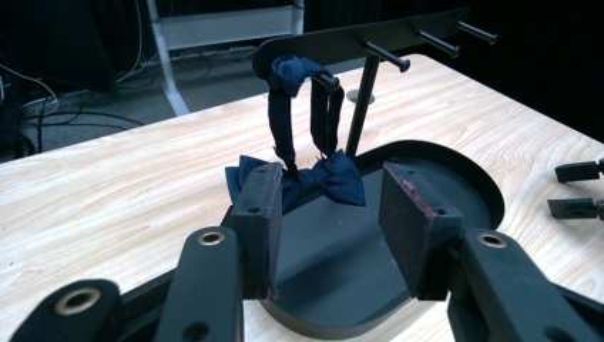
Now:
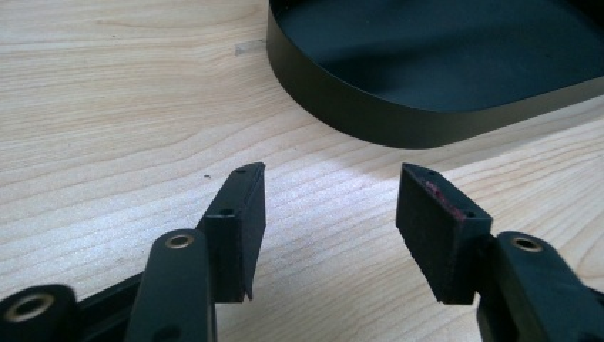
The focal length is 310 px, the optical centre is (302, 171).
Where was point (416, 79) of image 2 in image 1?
[350, 274]
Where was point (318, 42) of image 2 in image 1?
[281, 260]
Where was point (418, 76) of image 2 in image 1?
[350, 271]
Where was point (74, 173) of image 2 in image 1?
out of view
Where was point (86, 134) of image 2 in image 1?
out of view
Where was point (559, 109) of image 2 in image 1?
hidden
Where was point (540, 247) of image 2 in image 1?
on the gripper
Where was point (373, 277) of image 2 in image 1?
out of view
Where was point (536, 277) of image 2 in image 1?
on the gripper
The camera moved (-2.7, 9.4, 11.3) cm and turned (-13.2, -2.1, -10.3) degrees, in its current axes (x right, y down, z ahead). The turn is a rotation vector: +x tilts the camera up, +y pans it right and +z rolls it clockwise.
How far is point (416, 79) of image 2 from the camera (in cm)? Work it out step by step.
Match in image 1: (350, 274)
Lens distortion: small
Without the rotation = (350, 274) rotated by (13.2, 2.1, 10.3) degrees = (347, 207)
Shift in y = 207 - 79 = 128 px
Pixels from centre = 207 - 171 = 36 px
Depth = (focal length · move down - pixels from centre · move ahead) / shift = (310 · 9.4 - 36 · 11.3) / 128 = (2914 - 406.8) / 128 = 2507.2 / 128 = 19.6 cm
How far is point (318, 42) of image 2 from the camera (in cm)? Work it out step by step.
Match in image 1: (281, 260)
Lens distortion: small
Without the rotation = (281, 260) rotated by (13.2, 2.1, 10.3) degrees = (284, 183)
Shift in y = 183 - 42 = 141 px
Pixels from centre = 183 - 171 = 12 px
Depth = (focal length · move down - pixels from centre · move ahead) / shift = (310 · 9.4 - 12 · 11.3) / 141 = (2914 - 135.6) / 141 = 2778.4 / 141 = 19.7 cm
